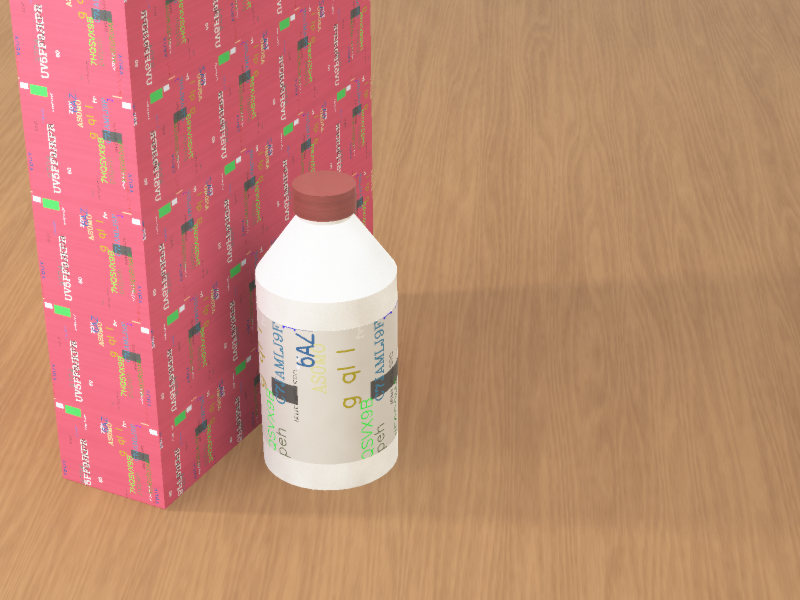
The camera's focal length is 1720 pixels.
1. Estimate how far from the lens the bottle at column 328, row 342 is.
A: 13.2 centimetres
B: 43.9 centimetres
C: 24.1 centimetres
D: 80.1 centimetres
D
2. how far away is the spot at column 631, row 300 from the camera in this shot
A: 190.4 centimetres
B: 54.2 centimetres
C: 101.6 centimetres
C
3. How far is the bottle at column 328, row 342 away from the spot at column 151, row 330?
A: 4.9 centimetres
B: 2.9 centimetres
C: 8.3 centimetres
C
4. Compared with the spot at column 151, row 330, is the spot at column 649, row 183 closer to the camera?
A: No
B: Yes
A
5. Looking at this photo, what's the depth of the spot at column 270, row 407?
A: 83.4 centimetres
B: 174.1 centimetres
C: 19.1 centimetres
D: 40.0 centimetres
A
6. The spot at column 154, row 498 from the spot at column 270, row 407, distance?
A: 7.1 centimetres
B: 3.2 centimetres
A
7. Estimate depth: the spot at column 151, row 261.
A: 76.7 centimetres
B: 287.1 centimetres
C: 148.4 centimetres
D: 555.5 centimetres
A
